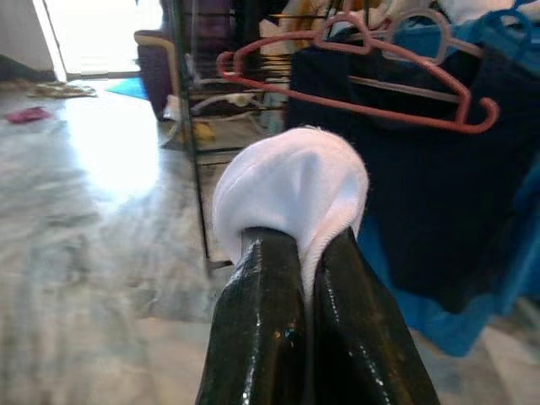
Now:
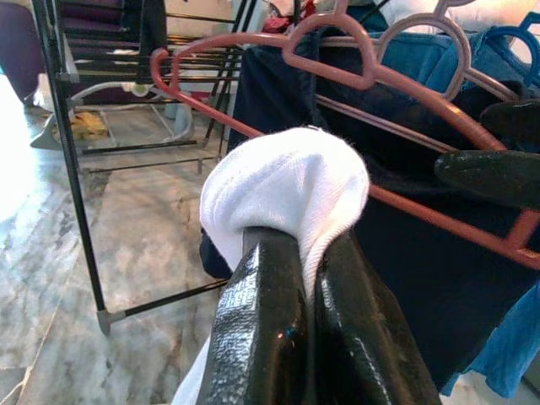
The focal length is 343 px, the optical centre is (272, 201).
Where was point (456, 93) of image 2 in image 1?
[444, 57]
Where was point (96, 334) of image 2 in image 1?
[201, 277]
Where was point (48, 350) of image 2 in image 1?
[170, 282]
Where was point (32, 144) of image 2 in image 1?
[161, 146]
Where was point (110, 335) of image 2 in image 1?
[212, 278]
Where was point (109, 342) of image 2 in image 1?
[210, 282]
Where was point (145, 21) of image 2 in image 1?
[247, 42]
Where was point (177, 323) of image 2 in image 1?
hidden
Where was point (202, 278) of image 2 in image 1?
hidden
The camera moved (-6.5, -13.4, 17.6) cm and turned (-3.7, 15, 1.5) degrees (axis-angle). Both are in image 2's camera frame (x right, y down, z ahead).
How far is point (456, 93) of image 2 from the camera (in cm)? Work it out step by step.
Match in image 1: (444, 57)
Lens distortion: small
With the camera's turn undone = (444, 57) rotated by (3.7, -15, -1.5) degrees = (342, 41)
Parallax in x = 342 - 456 = -114 px
Pixels from centre = 342 - 272 = 70 px
Depth = (focal length * move right - pixels from centre * move ahead) / parallax = (343 * (-6.5) - 70 * 17.6) / (-114) = (-2229.5 - 1232) / (-114) = -3461.5 / (-114) = 30.4 cm
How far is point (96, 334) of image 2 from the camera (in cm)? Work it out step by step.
Match in image 1: (201, 277)
Lens distortion: small
With the camera's turn undone = (201, 277) rotated by (3.7, -15, -1.5) degrees = (103, 263)
Parallax in y = 263 - 334 = -71 px
Pixels from centre = 263 - 201 = 62 px
Depth = (focal length * move down - pixels from centre * move ahead) / parallax = (343 * (-13.4) - 62 * 17.6) / (-71) = (-4596.2 - 1091.2) / (-71) = -5687.4 / (-71) = 80.1 cm
